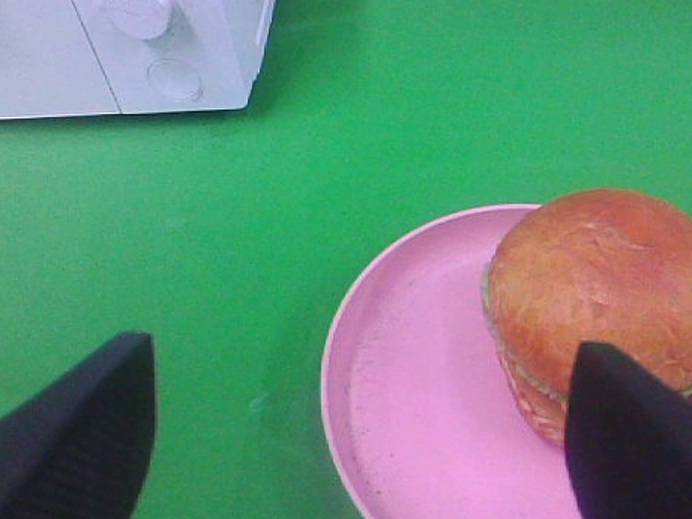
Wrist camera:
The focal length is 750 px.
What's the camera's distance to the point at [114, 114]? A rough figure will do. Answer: 57 cm
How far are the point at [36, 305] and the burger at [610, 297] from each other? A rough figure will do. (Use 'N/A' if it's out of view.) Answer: 35 cm
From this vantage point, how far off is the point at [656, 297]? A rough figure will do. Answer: 28 cm
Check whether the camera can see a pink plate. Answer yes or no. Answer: yes
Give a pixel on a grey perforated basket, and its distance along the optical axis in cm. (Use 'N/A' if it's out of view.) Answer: N/A
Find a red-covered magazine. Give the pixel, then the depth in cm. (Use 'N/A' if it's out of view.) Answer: N/A
